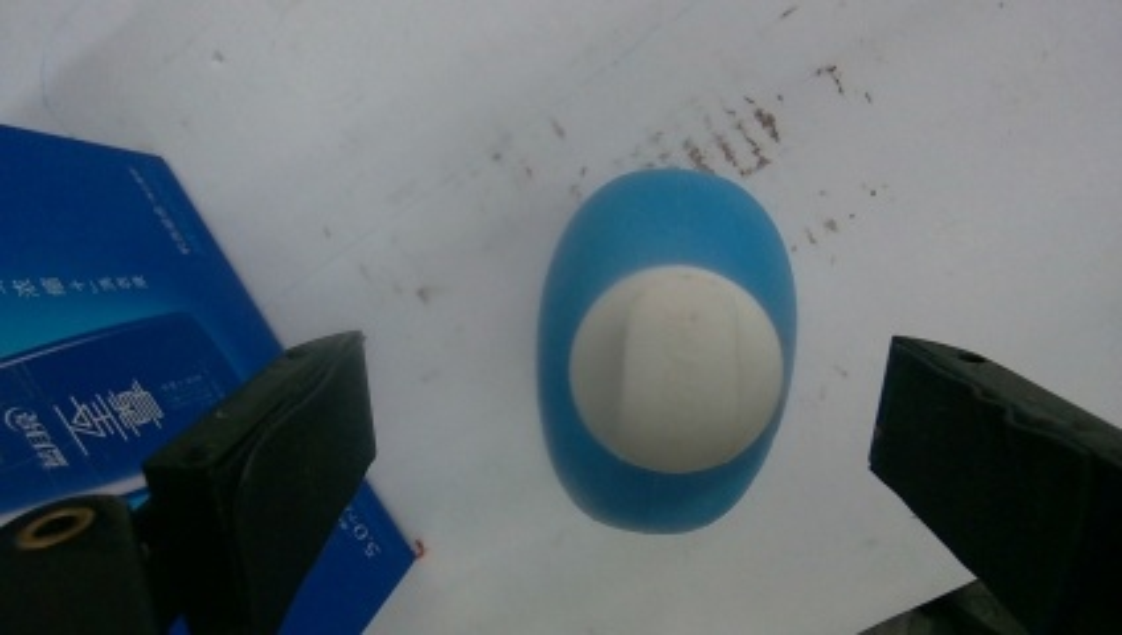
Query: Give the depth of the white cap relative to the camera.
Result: About 83 millimeters from the camera.
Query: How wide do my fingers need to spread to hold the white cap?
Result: 32 millimeters or so.
